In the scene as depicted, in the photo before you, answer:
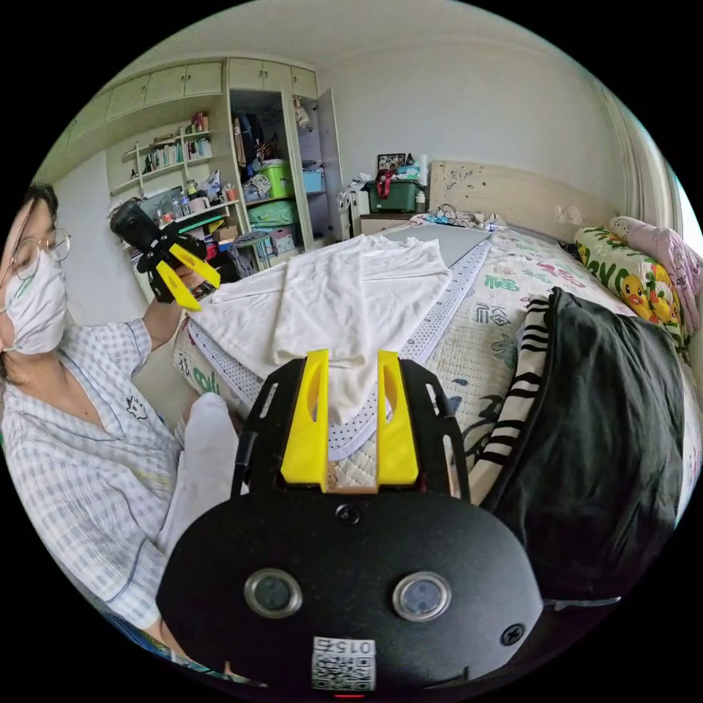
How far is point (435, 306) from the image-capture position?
1.199 ft

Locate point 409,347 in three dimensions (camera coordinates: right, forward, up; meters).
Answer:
(0.081, 0.285, 0.016)

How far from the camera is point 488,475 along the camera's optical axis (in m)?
0.13

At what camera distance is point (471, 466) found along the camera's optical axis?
166 mm

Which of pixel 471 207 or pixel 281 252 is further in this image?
pixel 281 252

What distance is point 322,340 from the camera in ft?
0.95

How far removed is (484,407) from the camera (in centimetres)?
20.5

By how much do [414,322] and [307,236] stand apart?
2647 millimetres

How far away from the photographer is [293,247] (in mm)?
2484

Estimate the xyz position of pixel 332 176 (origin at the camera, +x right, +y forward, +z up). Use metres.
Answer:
(-0.275, 2.162, 2.453)

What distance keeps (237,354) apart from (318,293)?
0.618ft

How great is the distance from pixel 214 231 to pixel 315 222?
1.46 meters

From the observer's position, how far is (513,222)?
1384mm

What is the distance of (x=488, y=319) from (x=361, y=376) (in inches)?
10.81

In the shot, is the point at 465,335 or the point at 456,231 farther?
the point at 456,231

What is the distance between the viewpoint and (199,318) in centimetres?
39.9

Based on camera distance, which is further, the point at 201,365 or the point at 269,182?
the point at 269,182

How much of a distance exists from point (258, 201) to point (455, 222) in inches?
80.82

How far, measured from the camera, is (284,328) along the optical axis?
31.8 centimetres

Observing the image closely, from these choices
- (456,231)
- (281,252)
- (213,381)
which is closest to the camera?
(213,381)

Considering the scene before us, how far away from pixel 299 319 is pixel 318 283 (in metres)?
0.13

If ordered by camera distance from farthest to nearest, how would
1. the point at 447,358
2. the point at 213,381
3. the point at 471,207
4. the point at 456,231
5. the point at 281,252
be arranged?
the point at 281,252
the point at 471,207
the point at 456,231
the point at 213,381
the point at 447,358

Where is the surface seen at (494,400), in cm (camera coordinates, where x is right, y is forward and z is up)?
(16.9, 20.9, -5.0)
